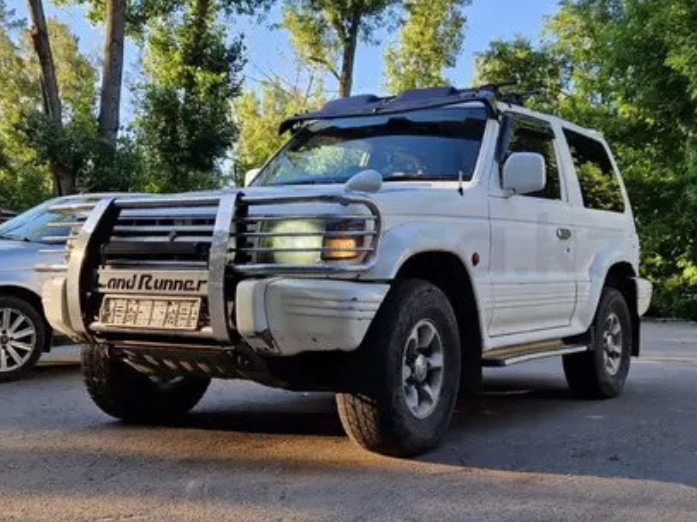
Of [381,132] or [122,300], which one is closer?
[122,300]

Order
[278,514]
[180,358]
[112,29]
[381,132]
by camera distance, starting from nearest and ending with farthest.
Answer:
[278,514], [180,358], [381,132], [112,29]

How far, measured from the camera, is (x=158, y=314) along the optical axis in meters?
4.71

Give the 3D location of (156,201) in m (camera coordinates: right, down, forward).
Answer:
(-1.07, -0.34, 4.92)

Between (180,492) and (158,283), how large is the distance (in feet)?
3.80

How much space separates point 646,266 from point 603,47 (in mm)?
6069

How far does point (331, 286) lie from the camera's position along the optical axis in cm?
423

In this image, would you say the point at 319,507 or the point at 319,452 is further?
the point at 319,452

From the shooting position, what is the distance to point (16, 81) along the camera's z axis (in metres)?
53.1

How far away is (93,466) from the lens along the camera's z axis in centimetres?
467

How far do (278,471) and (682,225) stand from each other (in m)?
18.6

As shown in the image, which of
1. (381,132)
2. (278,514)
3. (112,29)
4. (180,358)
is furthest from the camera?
(112,29)

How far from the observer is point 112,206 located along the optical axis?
516 centimetres

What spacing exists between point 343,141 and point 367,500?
2.85m

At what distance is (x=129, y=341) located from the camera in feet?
15.9

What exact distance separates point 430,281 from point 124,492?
79.0 inches

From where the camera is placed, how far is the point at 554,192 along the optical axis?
6.36 metres

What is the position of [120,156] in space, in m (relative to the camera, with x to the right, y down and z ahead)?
(-5.36, -2.48, 20.85)

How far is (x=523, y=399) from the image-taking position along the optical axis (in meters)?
7.13

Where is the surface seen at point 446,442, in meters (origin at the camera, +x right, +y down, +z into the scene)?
(0.61, 1.12, 5.30)

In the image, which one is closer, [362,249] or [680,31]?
[362,249]

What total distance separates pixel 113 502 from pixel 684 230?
1952cm

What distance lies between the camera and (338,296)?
4199 millimetres
